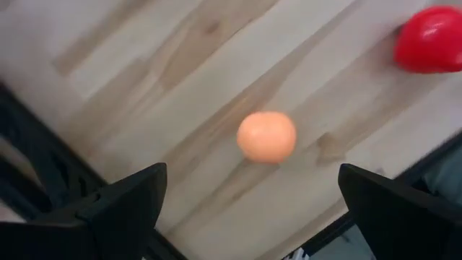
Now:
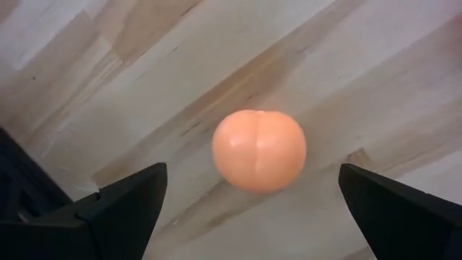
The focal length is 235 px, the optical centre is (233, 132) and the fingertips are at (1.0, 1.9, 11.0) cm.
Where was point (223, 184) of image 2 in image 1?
[240, 166]
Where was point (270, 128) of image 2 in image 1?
[273, 122]
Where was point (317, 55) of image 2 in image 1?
[293, 76]
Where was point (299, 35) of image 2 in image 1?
[282, 64]
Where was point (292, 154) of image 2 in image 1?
[287, 139]
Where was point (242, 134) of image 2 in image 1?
[258, 128]
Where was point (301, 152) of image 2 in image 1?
[292, 137]
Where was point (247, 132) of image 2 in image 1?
[261, 126]
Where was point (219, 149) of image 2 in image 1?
[244, 139]
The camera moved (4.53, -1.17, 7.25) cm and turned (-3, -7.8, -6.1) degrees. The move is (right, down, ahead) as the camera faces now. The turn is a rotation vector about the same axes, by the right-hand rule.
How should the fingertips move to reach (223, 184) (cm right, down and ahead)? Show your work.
Match in image 1: (240, 166)
Lens distortion: small
Without the rotation = (240, 166) rotated by (3, 7.8, 6.1) degrees = (269, 156)
Parallax in x = 269 - 223 = 46 px
Pixels from centre = 269 - 233 = 36 px
Depth = (focal length * move right - pixels from centre * move ahead) / parallax = (235 * 4.53 - 36 * 7.25) / 46 = (1064.55 - 261) / 46 = 803.55 / 46 = 17.5 cm
Right of the camera = (x - centre x) * depth / focal length = (223 - 233) * 17.5 / 235 = -0.7 cm
Down from the camera = (y - centre y) * depth / focal length = (184 - 132) * 17.5 / 235 = 3.9 cm
Offset = (right, down, depth) - fingertips = (-0.7, 3.9, 17.5) - (1.0, 1.9, 11.0) = (-1.7, 2.0, 6.5) cm
Is that point where the fingertips would close? no
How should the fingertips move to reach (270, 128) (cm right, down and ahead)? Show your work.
Match in image 1: (273, 122)
Lens distortion: small
Without the rotation = (273, 122) rotated by (3, 7.8, 6.1) degrees = (309, 115)
Parallax in x = 309 - 270 = 39 px
Pixels from centre = 309 - 233 = 76 px
Depth = (focal length * move right - pixels from centre * move ahead) / parallax = (235 * 4.53 - 76 * 7.25) / 39 = (1064.55 - 551) / 39 = 513.55 / 39 = 13.2 cm
Right of the camera = (x - centre x) * depth / focal length = (270 - 233) * 13.2 / 235 = 2.1 cm
Down from the camera = (y - centre y) * depth / focal length = (128 - 132) * 13.2 / 235 = -0.2 cm
Offset = (right, down, depth) - fingertips = (2.1, -0.2, 13.2) - (1.0, 1.9, 11.0) = (1.1, -2.1, 2.2) cm
Is that point where the fingertips would close? no
